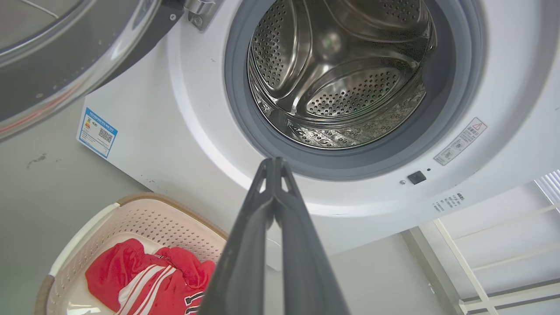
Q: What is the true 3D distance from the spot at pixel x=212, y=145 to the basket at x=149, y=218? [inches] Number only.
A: 7.6
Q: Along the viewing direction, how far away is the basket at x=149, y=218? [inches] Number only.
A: 16.5
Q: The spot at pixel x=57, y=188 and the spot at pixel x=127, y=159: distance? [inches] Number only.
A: 5.3
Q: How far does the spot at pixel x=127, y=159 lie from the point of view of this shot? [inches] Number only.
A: 17.9
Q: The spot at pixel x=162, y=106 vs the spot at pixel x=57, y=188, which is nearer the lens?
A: spot at pixel x=162, y=106
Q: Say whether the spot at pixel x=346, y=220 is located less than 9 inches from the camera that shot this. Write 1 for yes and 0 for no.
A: 0
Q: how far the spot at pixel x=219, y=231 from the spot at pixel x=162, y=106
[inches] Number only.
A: 10.2
